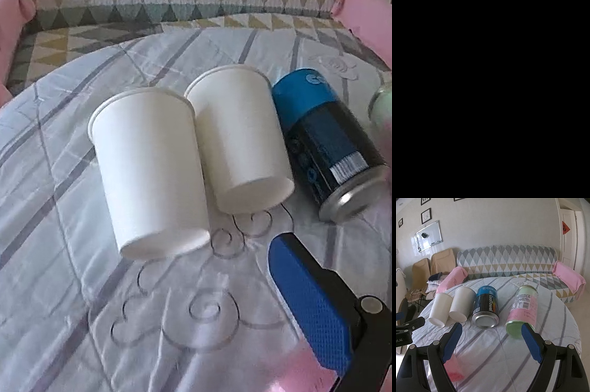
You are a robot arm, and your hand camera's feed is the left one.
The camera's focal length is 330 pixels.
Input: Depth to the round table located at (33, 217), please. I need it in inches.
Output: 7.8
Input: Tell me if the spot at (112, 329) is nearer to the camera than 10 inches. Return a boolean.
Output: True
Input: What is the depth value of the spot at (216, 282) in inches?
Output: 7.7
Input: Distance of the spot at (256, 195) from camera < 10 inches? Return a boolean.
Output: True
